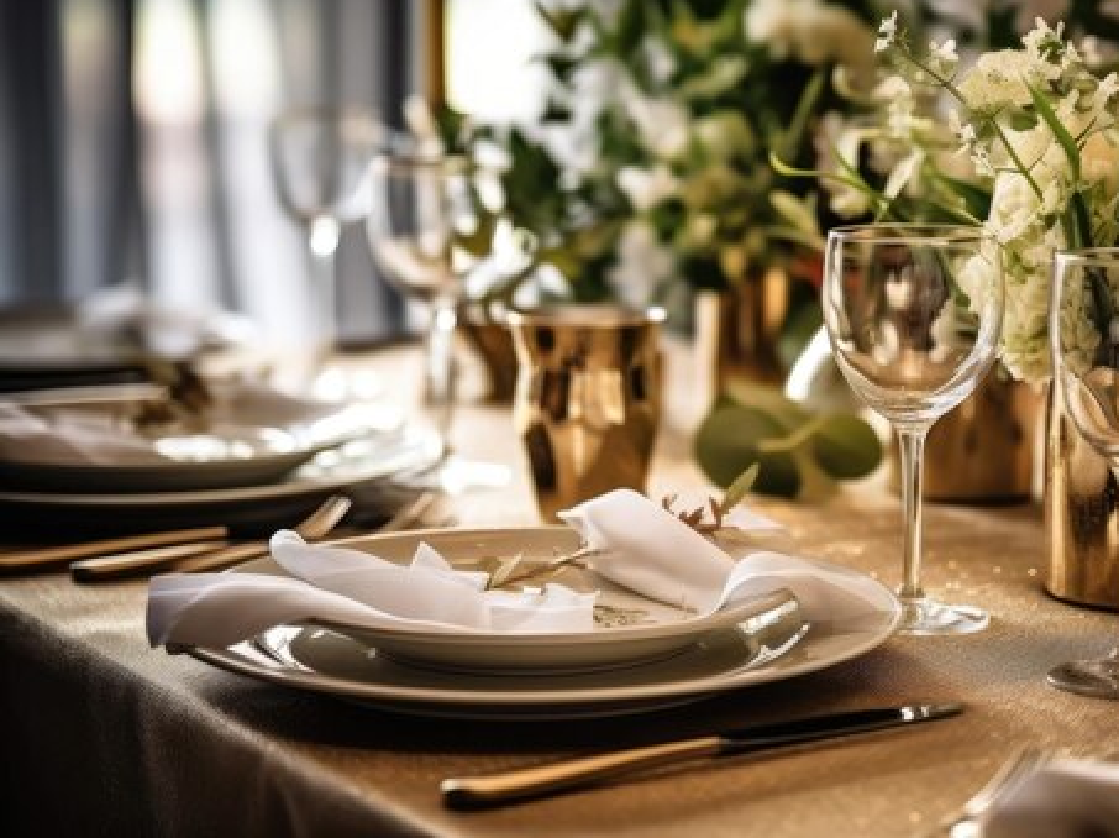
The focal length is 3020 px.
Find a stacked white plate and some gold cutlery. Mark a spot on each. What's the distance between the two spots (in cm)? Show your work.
Stacked white plate: at (554, 661), depth ≈ 118.3 cm
Gold cutlery: at (673, 752), depth ≈ 111.0 cm
Offset across the image ≈ 5.6 cm
Depth offset = 118.3 - 111.0 = 7.3 cm
Total distance = √(offset across the image² + depth offset²) = √(5.6² + 7.3²) = 9.2 cm
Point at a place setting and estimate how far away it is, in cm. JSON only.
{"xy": [524, 616], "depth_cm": 121.9}
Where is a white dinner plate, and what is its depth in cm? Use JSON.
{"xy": [561, 693], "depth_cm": 113.8}
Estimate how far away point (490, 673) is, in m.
1.190
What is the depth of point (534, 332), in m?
1.562
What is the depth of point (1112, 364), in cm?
116.4
